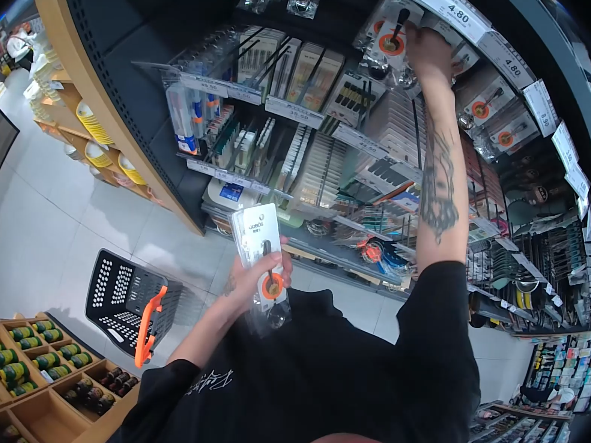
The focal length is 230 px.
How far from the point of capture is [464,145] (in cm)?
55.1

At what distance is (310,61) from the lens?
1.688 feet

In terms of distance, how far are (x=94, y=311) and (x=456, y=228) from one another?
1.41 m

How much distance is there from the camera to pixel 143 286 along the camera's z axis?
1.23m

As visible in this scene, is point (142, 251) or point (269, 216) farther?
point (142, 251)

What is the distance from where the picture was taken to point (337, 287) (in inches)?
61.96

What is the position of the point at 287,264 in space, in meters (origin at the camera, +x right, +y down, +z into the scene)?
(-0.013, 0.070, 0.371)

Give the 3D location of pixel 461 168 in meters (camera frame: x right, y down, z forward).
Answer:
(0.225, -0.074, 0.250)

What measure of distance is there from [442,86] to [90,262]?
2.08 metres

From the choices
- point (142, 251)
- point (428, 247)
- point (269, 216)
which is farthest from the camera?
point (142, 251)

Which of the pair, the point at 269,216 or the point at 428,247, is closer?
the point at 428,247

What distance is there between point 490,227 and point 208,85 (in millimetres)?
677

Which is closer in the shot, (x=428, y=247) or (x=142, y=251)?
(x=428, y=247)

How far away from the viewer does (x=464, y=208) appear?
25.4cm

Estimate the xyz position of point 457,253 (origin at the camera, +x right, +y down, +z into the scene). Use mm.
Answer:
(222, 41, 260)

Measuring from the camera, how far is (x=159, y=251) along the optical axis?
1379 mm

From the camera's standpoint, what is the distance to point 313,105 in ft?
2.26

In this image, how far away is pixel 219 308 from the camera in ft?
1.08

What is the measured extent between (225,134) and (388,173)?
1.808ft

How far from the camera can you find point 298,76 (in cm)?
57.3

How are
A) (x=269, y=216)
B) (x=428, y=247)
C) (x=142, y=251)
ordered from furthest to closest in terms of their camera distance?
(x=142, y=251) > (x=269, y=216) > (x=428, y=247)

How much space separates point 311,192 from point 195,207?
24.56 inches

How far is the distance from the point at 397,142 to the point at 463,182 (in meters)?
0.24
